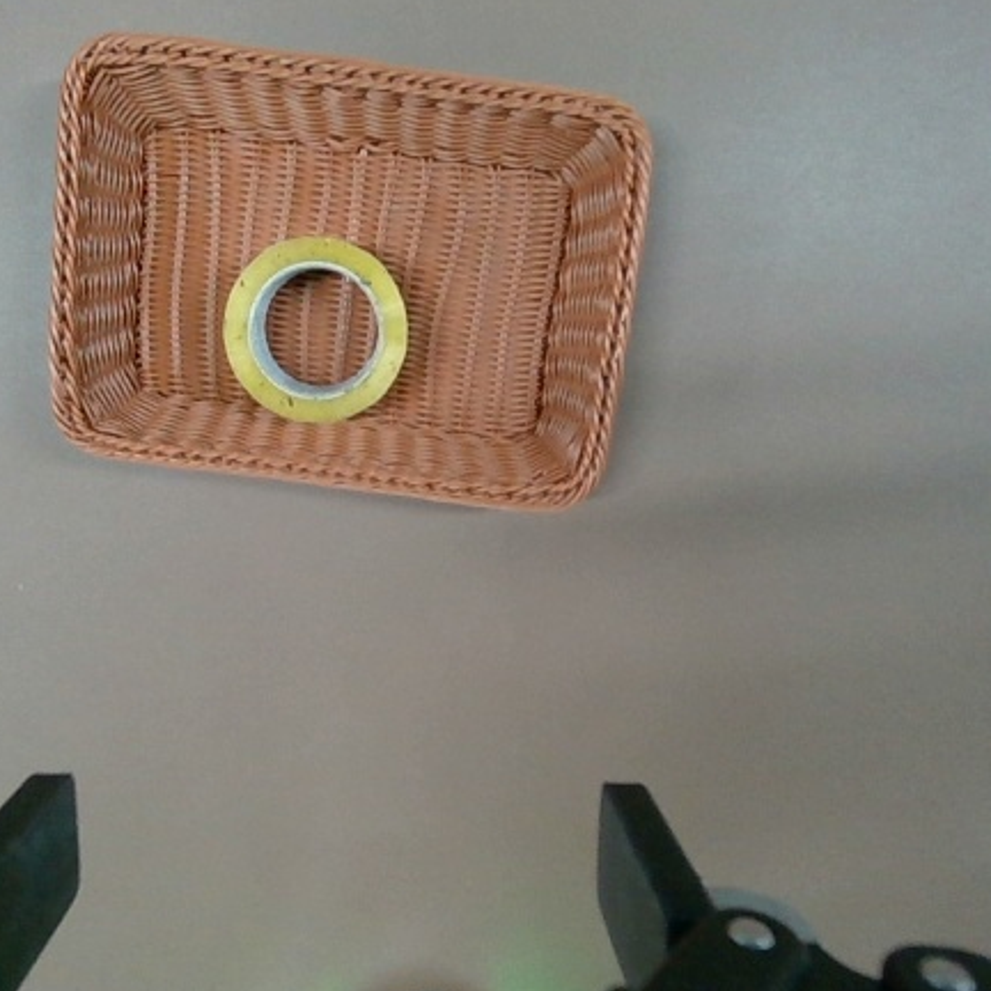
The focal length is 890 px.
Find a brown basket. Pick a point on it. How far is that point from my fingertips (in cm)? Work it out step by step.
Where the fingertips would meet: at (339, 832), depth ~ 16.4 cm
Brown basket: at (496, 193), depth ~ 57.0 cm
Ahead = object depth - fingertip depth = 57.0 - 16.4 = 40.6 cm
Right of the fingertips ~ 7.6 cm
Down from the fingertips ~ -25.6 cm
Distance = sqrt(ahead**2 + right**2 + down**2) = sqrt(40.6**2 + 7.6**2 + (-25.6)**2) = 48.6 cm
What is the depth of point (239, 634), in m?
0.64
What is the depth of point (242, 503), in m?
0.62
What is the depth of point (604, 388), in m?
0.54
